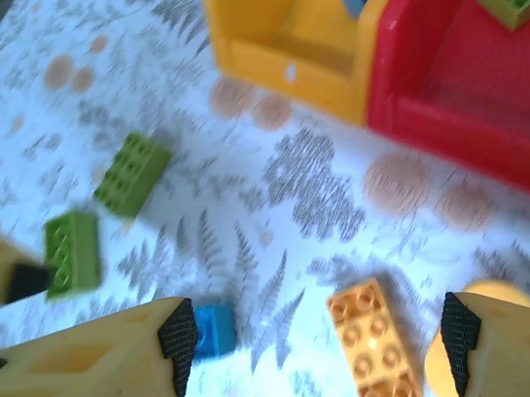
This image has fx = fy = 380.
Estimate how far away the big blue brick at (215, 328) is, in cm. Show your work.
True span ≈ 3.0 cm
Opposite edges: (215, 305), (215, 356)
Span in the image = 356 - 305 = 51 px
Depth = focal length · true span / span in the image = 380 · 3.0 / 51 = 22.4 cm
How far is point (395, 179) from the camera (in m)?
0.236
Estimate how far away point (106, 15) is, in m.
0.378
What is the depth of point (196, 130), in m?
0.300
